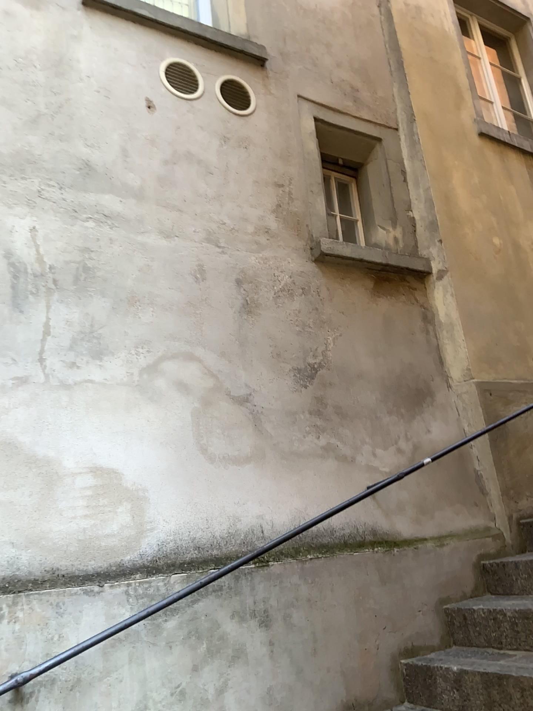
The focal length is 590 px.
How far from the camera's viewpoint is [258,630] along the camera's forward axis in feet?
7.32

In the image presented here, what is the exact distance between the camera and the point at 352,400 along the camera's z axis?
119 inches

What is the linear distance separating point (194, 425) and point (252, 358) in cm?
48

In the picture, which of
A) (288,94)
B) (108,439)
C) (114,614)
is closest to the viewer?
(114,614)

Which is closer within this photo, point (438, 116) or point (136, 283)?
point (136, 283)

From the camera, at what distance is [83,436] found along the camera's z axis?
230 cm

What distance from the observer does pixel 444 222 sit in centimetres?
369

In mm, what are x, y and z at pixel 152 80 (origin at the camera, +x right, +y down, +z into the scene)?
(-598, -1421, 3092)

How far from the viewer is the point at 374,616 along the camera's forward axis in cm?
248

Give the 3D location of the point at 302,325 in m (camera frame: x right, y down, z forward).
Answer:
(0.18, -0.15, 3.09)

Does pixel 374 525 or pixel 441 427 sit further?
pixel 441 427

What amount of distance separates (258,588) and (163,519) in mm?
454

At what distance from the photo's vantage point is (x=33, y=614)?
1914mm

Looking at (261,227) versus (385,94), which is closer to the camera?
(261,227)

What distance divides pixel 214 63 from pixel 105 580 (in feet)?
8.97

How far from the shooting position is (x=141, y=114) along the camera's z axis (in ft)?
9.84

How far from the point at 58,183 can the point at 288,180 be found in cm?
130

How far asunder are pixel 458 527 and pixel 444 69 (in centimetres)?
326

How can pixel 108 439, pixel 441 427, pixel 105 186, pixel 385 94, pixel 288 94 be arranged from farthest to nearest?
pixel 385 94 → pixel 288 94 → pixel 441 427 → pixel 105 186 → pixel 108 439

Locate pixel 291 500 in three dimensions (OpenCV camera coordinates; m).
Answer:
(0.10, 0.64, 2.60)

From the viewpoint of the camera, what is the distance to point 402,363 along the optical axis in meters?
3.30

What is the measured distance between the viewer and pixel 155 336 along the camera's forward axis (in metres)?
2.65

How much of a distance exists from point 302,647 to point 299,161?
8.33ft
